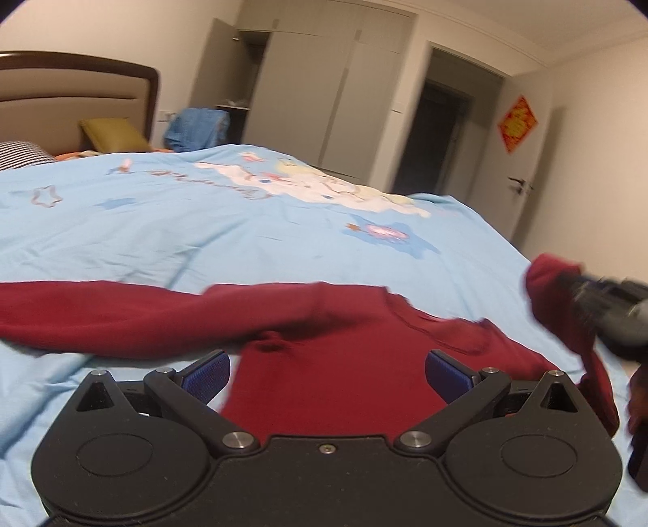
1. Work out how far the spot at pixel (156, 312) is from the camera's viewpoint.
0.24 m
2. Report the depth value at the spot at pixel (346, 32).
2.34 m
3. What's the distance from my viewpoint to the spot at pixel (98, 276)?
0.29 m
